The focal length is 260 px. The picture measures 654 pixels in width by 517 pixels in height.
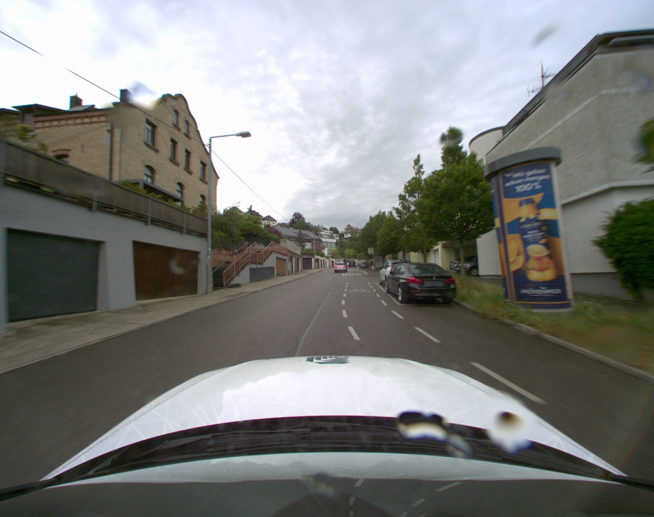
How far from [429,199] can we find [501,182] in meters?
4.52

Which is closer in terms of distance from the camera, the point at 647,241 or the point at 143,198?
the point at 647,241

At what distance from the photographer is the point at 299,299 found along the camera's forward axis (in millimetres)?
10578

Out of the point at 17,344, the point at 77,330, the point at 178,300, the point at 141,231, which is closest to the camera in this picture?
the point at 17,344

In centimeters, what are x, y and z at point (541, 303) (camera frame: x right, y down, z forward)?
(508, 106, 621)

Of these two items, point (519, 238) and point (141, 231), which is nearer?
point (519, 238)

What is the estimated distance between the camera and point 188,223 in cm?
1267

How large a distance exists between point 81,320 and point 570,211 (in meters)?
16.2

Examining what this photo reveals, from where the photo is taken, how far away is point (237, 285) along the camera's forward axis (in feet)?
53.8

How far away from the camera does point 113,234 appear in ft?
28.9

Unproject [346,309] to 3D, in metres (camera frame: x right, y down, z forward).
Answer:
(0.61, 1.55, 8.00)

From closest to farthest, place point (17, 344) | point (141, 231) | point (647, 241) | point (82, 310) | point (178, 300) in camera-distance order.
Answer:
point (17, 344), point (647, 241), point (82, 310), point (141, 231), point (178, 300)

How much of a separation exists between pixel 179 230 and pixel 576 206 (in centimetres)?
1623

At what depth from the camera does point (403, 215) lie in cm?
1826

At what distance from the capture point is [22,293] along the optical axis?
21.2ft

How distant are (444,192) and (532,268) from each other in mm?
4759

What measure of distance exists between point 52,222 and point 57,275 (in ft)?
4.86

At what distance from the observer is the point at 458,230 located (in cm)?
1071

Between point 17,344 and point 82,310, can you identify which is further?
point 82,310

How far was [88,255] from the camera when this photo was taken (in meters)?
8.16

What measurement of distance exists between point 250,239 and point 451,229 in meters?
26.0

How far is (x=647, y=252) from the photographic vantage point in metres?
7.01

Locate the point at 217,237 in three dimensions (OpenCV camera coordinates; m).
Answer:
(-8.89, -1.71, 20.95)
